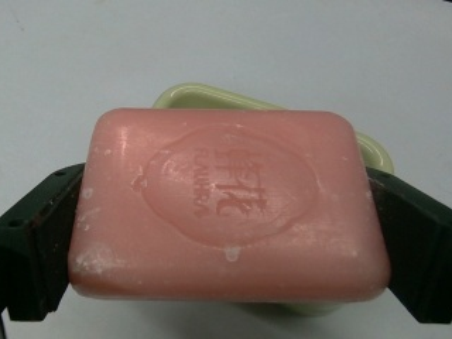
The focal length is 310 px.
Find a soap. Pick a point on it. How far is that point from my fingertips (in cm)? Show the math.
Where the fingertips would meet: at (215, 187), depth ≈ 11.2 cm
Soap: at (226, 215), depth ≈ 7.1 cm
Forward = object depth - fingertip depth = 7.1 - 11.2 = -4.1 cm
Right of the fingertips ≈ -0.1 cm
Down from the fingertips ≈ 0.4 cm
Straight-line distance = sqrt(forward^2 + right^2 + down^2) = sqrt((-4.1)^2 + (-0.1)^2 + 0.4^2) = 4.1 cm
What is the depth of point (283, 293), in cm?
6.7
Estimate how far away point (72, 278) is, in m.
0.069
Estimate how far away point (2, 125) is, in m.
0.207
